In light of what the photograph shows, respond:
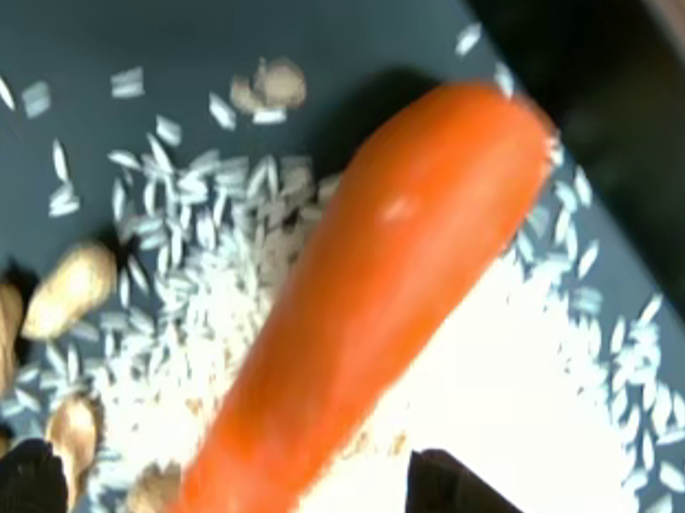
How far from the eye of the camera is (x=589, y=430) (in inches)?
6.49

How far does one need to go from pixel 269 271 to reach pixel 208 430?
0.034 m

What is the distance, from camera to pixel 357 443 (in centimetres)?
15.3

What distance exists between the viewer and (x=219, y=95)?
0.146 meters

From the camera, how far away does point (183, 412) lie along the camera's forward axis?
5.90 inches

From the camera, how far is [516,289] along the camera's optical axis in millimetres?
159

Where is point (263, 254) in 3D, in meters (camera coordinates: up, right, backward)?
(0.001, -0.017, -0.149)

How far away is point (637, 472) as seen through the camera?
168 mm

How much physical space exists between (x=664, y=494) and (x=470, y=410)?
0.047 meters

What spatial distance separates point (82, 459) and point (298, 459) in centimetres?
5.3

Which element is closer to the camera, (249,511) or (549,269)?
(249,511)

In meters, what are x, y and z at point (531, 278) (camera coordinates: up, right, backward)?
(-0.004, 0.039, -0.159)

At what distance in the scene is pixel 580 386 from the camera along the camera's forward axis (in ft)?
0.535

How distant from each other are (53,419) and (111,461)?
0.016m

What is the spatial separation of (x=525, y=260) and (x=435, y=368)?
30 mm

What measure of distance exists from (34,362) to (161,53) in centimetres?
7.2

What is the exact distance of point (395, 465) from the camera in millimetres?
155

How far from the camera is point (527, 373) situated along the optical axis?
0.161 metres

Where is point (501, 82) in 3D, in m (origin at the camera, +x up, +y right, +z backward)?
(0.036, 0.032, -0.152)
